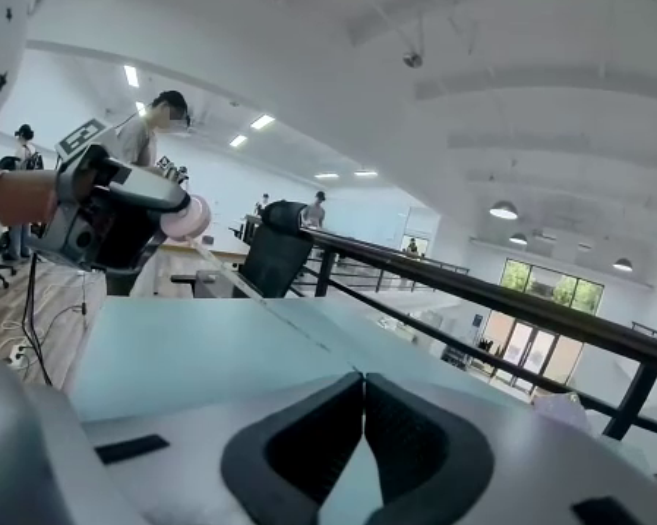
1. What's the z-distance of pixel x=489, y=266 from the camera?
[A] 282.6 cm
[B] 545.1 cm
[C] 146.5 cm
[B] 545.1 cm
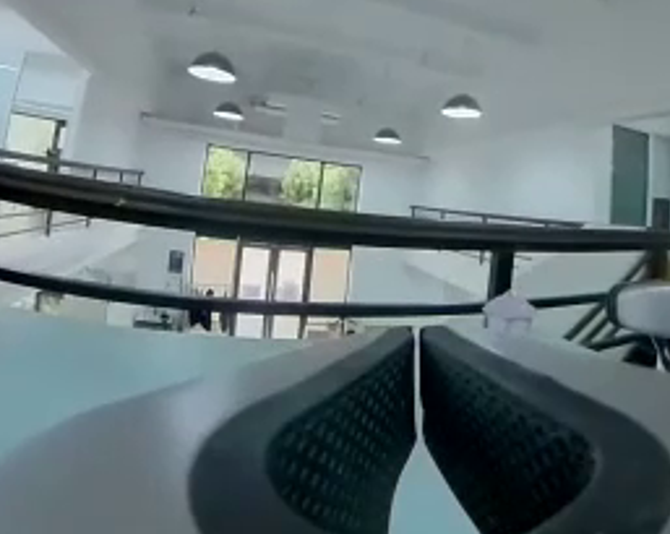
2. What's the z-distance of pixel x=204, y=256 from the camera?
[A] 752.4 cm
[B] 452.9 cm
[A] 752.4 cm
